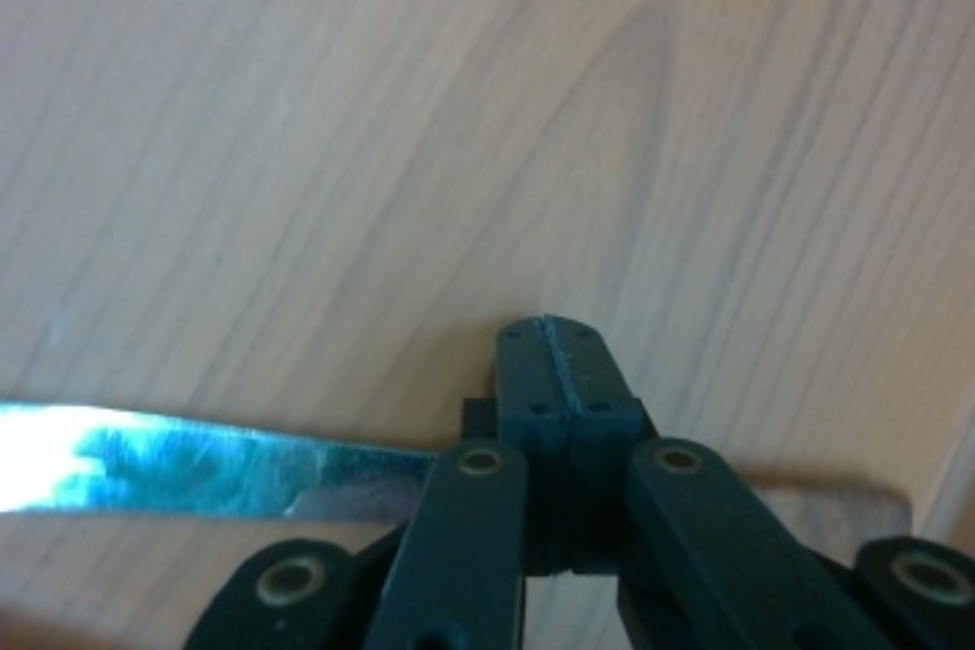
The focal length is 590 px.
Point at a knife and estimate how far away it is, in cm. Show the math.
Position in the image: (177, 461)
Endpoints: (171, 512), (176, 418)
Apparent span = sqrt((176 - 171)^2 + (512 - 418)^2) = 94 px
Real span ≈ 1.9 cm
Depth = focal length * real span / apparent span = 590 * 1.9 / 94 = 11.9 cm
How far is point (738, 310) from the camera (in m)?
0.13
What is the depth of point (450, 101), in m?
0.12
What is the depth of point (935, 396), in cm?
14.0
